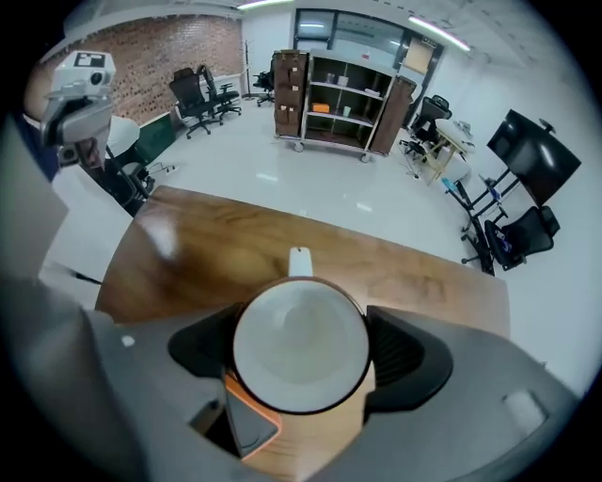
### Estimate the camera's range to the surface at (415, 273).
7.3 in

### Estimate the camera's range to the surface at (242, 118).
87.9 in

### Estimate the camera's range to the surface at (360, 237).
8.1 in

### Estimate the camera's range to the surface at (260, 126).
79.4 in

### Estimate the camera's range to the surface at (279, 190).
51.8 in

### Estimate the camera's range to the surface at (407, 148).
83.9 in

